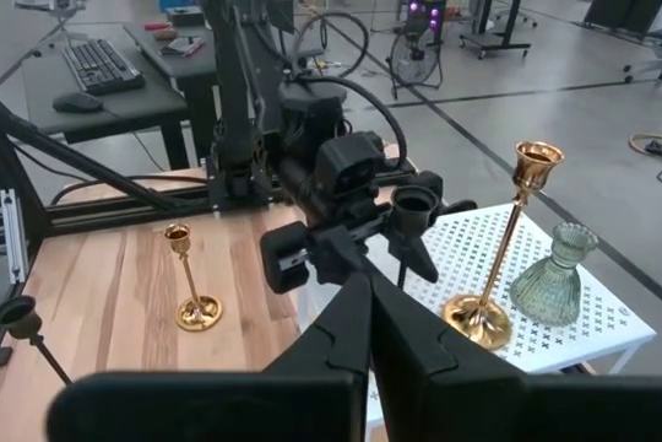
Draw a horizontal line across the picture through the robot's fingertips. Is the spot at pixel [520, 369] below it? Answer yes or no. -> Yes.
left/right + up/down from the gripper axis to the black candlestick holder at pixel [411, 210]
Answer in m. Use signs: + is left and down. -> (-0.061, +0.062)
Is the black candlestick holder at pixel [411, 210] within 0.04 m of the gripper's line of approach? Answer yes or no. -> No.
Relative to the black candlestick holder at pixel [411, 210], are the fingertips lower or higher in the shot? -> Lower.
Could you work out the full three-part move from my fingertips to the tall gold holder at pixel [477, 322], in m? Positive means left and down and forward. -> (-0.129, +0.168, +0.228)
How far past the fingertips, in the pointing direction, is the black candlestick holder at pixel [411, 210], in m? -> 0.249
